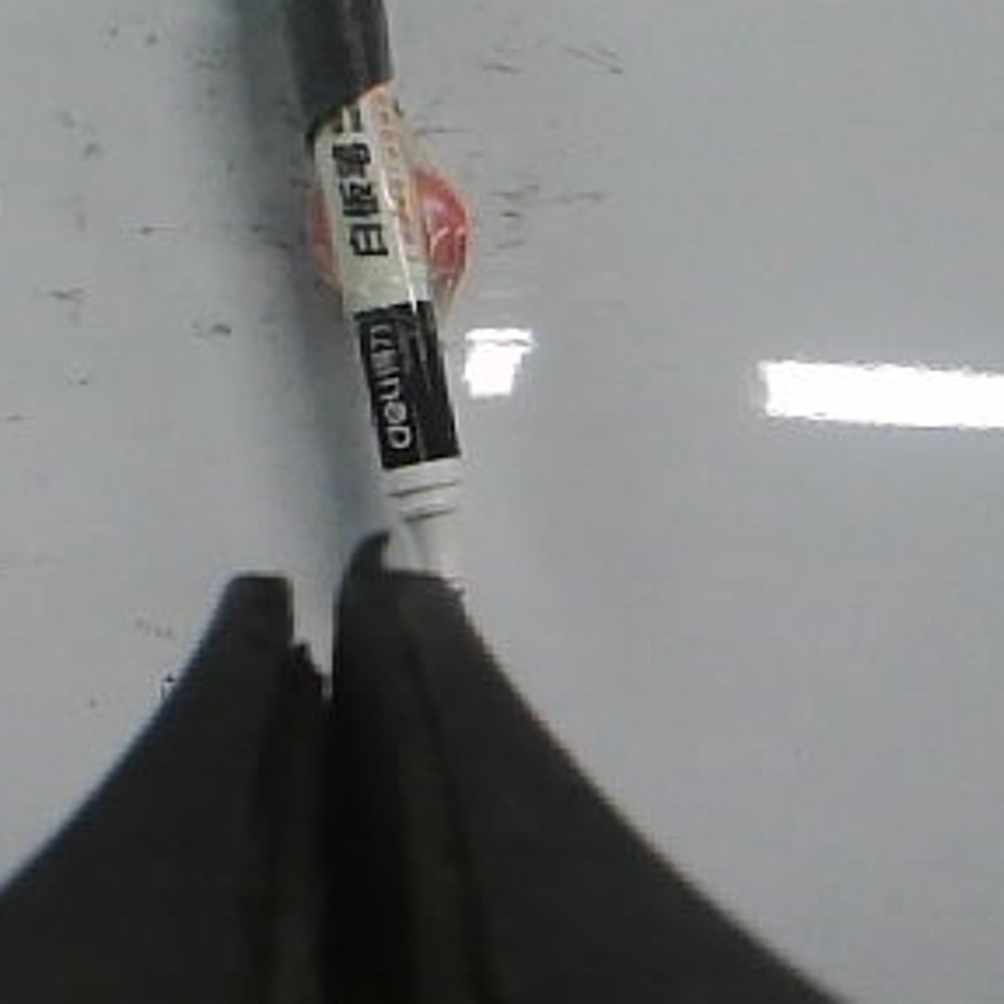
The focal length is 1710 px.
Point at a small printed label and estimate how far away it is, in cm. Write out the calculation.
Position in the image: (400, 351)
Opposite edges: (392, 305), (421, 464)
Size in the image = √((421 − 392)² + (464 − 305)²) = 162 px
Physical size ≈ 2.8 cm
Distance = focal length × physical size / size in the image = 1710 × 2.8 / 162 = 29.6 cm
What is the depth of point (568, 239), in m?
0.327
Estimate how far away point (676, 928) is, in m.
0.075
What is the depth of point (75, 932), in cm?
7.2
